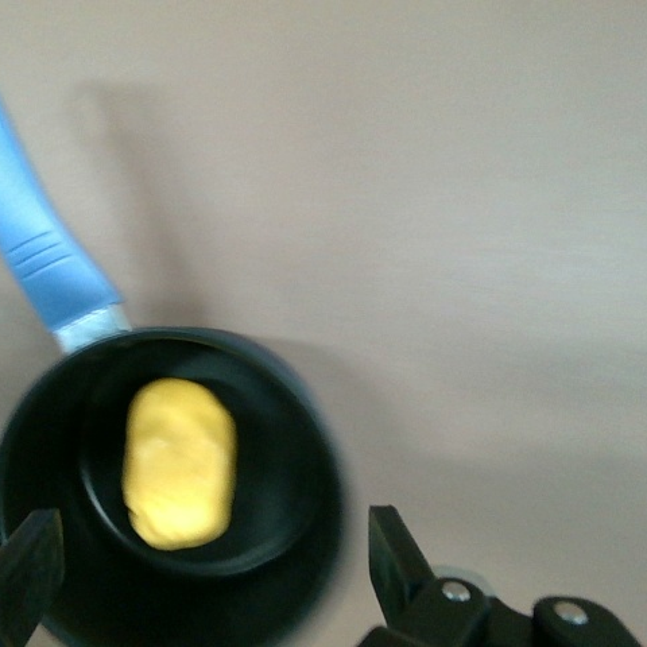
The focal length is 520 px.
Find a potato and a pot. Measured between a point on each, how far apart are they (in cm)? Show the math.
Potato: at (177, 463), depth ≈ 27.4 cm
Pot: at (291, 538), depth ≈ 30.1 cm
Difference across the image ≈ 8.0 cm
Depth difference = 30.1 − 27.4 = 2.7 cm
Straight-line distance = √(difference across the image² + depth difference²) = √(8.0² + 2.7²) = 8.4 cm
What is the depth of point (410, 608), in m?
0.10
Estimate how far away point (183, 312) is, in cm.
31.8
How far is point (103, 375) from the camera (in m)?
0.31
